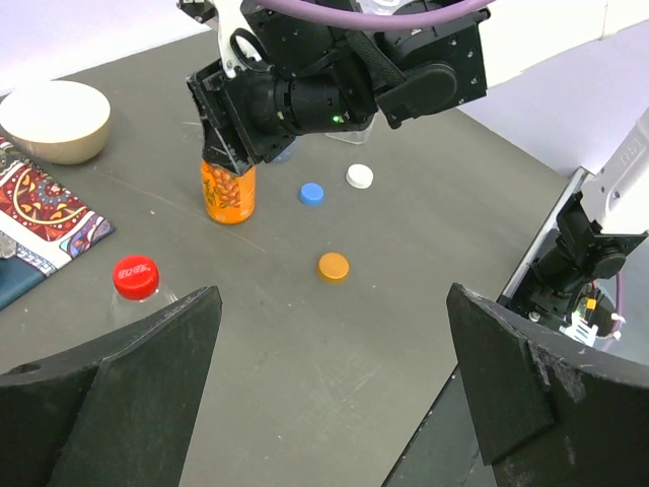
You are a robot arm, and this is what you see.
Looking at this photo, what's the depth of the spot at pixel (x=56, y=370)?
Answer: 7.3 centimeters
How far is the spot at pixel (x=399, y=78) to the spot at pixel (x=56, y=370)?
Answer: 25.5 centimeters
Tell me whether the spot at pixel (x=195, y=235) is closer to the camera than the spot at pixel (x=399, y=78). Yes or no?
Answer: no
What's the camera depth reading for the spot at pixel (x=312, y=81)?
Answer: 29.7 centimeters
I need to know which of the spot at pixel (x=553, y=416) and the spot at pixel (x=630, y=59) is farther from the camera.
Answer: the spot at pixel (x=630, y=59)
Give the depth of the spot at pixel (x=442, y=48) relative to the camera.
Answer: 25.6 centimeters
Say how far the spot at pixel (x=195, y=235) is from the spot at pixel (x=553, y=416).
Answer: 46.7 centimeters
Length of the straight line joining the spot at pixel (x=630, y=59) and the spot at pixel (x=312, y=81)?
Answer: 59.8 centimeters
